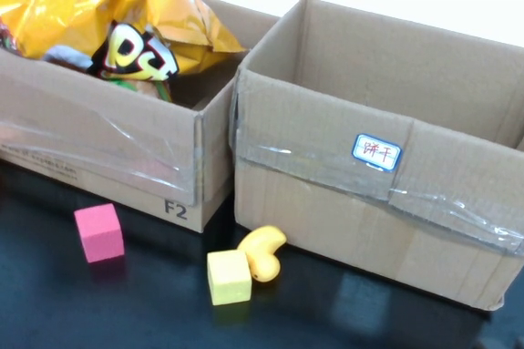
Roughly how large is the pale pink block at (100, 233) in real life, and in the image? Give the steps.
Physical size ≈ 5.3 cm
Opposite edges: (94, 207), (107, 259)
Apparent size = √((107 - 94)² + (259 - 207)²) = 54 px
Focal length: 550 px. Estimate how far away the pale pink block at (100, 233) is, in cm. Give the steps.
Depth = focal length · physical size / apparent size = 550 · 5.3 / 54 = 54.0 cm
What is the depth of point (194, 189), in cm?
54.0
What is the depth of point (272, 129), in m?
0.483
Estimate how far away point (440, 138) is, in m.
0.429
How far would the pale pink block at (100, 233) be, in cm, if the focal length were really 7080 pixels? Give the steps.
Depth = focal length · physical size / apparent size = 7080 · 5.3 / 54 = 694.9 cm
